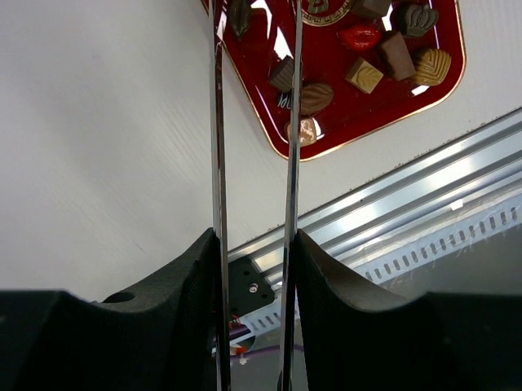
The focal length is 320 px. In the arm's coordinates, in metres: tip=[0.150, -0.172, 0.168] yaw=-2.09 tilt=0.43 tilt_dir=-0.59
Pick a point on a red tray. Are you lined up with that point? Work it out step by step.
Red tray: at (356, 114)
Spot straight below the gripper: (250, 143)
Offset right in the picture ≈ 0.092 m
Offset up in the picture ≈ 0.026 m
Picture right, in the arm's axes = (cos(yaw), sin(yaw)) = (cos(-2.09), sin(-2.09)) = (-0.496, -0.868)
Picture up, in the arm's axes = (-sin(yaw), cos(yaw)) = (0.868, -0.496)
Move = offset right × picture right + offset up × picture up = 0.092 × (-0.496, -0.868) + 0.026 × (0.868, -0.496) = (-0.023, -0.093) m
New position = tip + move = (0.150, -0.172) + (-0.023, -0.093) = (0.127, -0.265) m
Distance to move = √((-0.023)² + (-0.093)²) = 0.096 m
Lined up (within 0.02 m)? 0.096 ≥ 0.02, so no
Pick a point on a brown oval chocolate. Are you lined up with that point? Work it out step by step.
Brown oval chocolate: at (318, 94)
Spot straight below the gripper: (250, 143)
Offset right in the picture ≈ 0.054 m
Offset up in the picture ≈ 0.046 m
Picture right, in the arm's axes = (cos(yaw), sin(yaw)) = (cos(-2.09), sin(-2.09)) = (-0.496, -0.868)
Picture up, in the arm's axes = (-sin(yaw), cos(yaw)) = (0.868, -0.496)
Move = offset right × picture right + offset up × picture up = 0.054 × (-0.496, -0.868) + 0.046 × (0.868, -0.496) = (0.013, -0.070) m
New position = tip + move = (0.150, -0.172) + (0.013, -0.070) = (0.163, -0.242) m
Distance to move = √(0.013² + (-0.070)²) = 0.071 m
Lined up (within 0.02 m)? 0.071 ≥ 0.02, so no
